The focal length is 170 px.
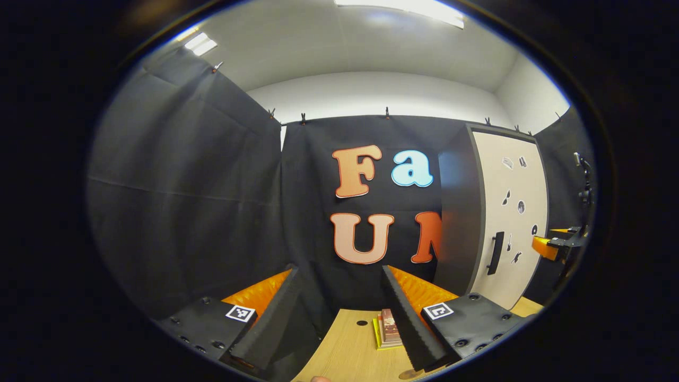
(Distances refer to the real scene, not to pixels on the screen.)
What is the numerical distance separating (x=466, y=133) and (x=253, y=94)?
221.3 centimetres

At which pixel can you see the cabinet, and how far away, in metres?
(456, 223), 0.509 metres

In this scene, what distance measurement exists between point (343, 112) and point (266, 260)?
1152 mm

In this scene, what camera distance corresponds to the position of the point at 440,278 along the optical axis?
562 mm

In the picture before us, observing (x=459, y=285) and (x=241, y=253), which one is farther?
(x=241, y=253)

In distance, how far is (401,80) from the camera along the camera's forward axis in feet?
4.26

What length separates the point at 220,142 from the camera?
0.52m

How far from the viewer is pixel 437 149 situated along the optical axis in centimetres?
85.5

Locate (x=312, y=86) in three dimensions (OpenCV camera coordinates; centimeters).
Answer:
(-26.4, -123.2, 140.8)

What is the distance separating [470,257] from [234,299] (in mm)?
576

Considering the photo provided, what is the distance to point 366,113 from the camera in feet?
3.38

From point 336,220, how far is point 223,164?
0.65m

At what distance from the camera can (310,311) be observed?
0.82 metres

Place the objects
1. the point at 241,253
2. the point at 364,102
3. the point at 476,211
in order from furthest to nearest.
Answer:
1. the point at 364,102
2. the point at 241,253
3. the point at 476,211

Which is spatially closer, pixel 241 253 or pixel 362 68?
pixel 241 253

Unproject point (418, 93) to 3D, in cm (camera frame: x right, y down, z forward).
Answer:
(75.7, -106.2, 122.3)

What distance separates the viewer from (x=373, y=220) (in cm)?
86.8

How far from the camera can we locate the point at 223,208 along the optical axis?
0.53 meters

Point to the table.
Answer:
(345, 350)
